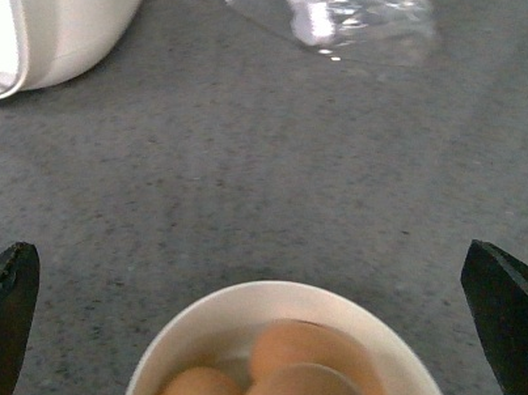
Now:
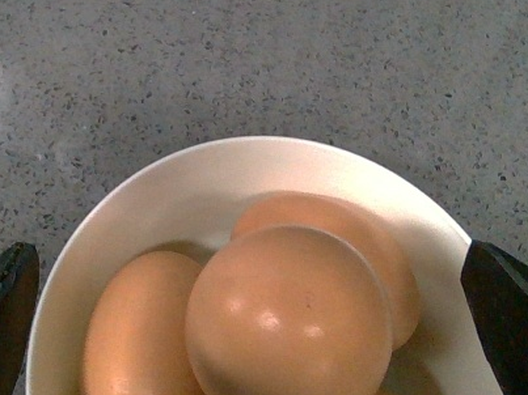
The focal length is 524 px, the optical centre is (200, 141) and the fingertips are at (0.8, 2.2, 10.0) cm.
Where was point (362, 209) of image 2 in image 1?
[348, 339]
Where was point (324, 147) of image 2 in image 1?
[321, 292]
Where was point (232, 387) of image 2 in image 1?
out of view
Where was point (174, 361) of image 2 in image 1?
out of view
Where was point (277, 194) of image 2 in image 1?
[284, 323]
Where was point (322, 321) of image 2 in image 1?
out of view
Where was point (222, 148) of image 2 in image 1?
[243, 289]
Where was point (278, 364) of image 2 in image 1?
out of view
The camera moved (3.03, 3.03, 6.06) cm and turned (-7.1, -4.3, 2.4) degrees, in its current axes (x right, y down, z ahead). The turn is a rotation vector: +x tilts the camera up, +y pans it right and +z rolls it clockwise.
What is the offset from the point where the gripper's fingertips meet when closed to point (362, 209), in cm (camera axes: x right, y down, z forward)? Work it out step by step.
Same point in image 1: (348, 339)
Lens distortion: small
Corrected for the turn = (348, 339) rotated by (7.1, 4.3, -2.4) degrees = (392, 265)
Parallax in y = 265 - 209 = 56 px
Pixels from centre = 265 - 141 = 124 px
Depth = (focal length * move down - pixels from centre * move ahead) / parallax = (524 * 3.03 - 124 * 6.06) / 56 = (1587.72 - 751.44) / 56 = 836.28 / 56 = 14.9 cm
Right of the camera = (x - centre x) * depth / focal length = (362 - 200) * 14.9 / 524 = 4.6 cm
Down from the camera = (y - centre y) * depth / focal length = (209 - 141) * 14.9 / 524 = 1.9 cm
From the fingertips = (right, down, depth) - fingertips = (4.6, 1.9, 14.9) - (0.8, 2.2, 10.0) = (3.8, -0.3, 4.9) cm
Between the fingers? no
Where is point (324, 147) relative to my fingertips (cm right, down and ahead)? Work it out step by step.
Same point in image 1: (321, 292)
Lens distortion: small
Corrected for the turn = (321, 292) rotated by (7.1, 4.3, -2.4) degrees = (364, 220)
Parallax in y = 220 - 147 = 73 px
Pixels from centre = 220 - 141 = 79 px
Depth = (focal length * move down - pixels from centre * move ahead) / parallax = (524 * 3.03 - 79 * 6.06) / 73 = (1587.72 - 478.74) / 73 = 1108.98 / 73 = 15.2 cm
Right of the camera = (x - centre x) * depth / focal length = (324 - 200) * 15.2 / 524 = 3.6 cm
Down from the camera = (y - centre y) * depth / focal length = (147 - 141) * 15.2 / 524 = 0.2 cm
From the fingertips = (right, down, depth) - fingertips = (3.6, 0.2, 15.2) - (0.8, 2.2, 10.0) = (2.8, -2.0, 5.2) cm
Between the fingers? no
